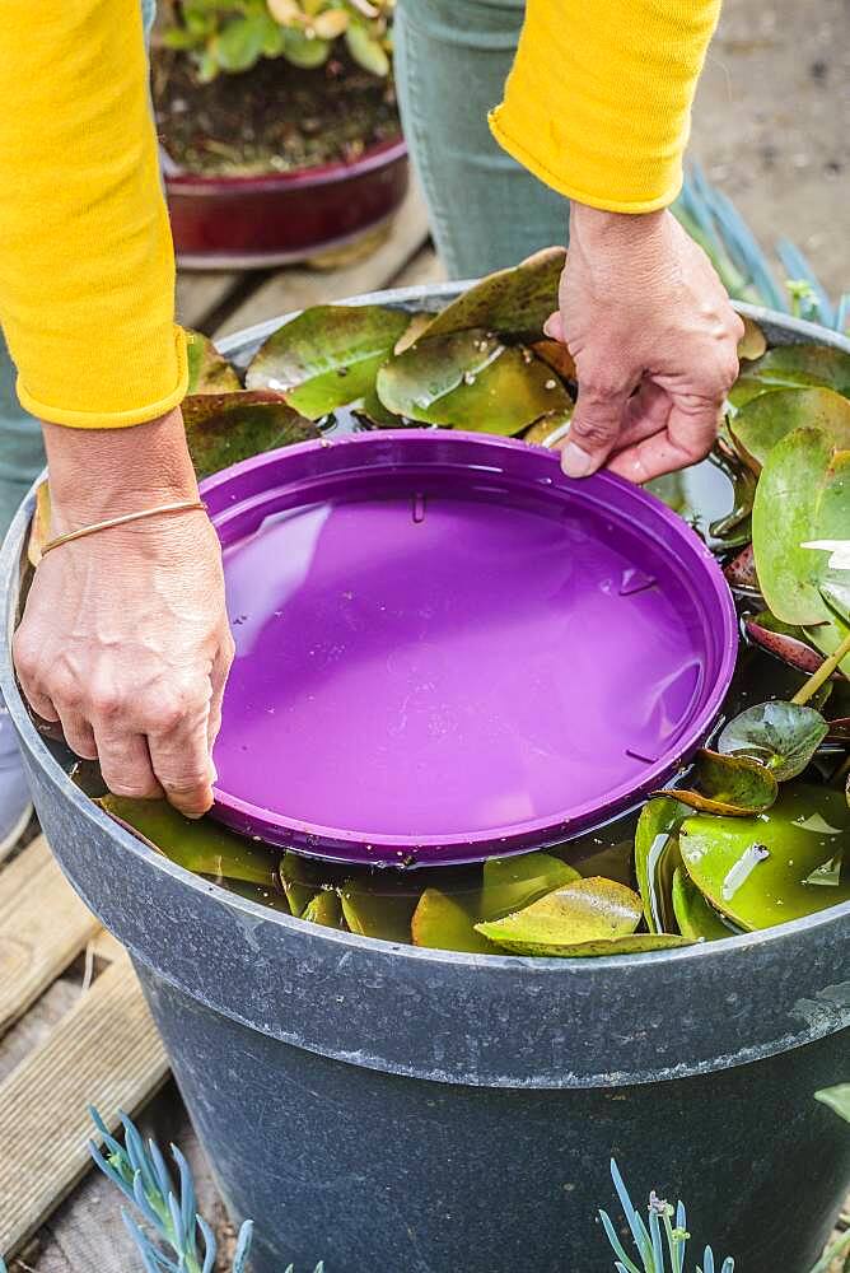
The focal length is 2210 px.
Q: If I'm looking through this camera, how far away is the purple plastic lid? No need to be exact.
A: 97 cm, roughly.
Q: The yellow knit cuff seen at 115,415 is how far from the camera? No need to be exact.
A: The camera is 84 cm from the yellow knit cuff seen at 115,415.
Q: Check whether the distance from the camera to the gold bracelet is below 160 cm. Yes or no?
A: Yes.
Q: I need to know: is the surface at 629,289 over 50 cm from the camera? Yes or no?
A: Yes.
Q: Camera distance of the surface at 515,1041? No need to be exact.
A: That's 83 cm.
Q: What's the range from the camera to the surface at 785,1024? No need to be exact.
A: 84 cm, roughly.
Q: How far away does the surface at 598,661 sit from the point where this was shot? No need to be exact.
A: Estimated at 96 cm.
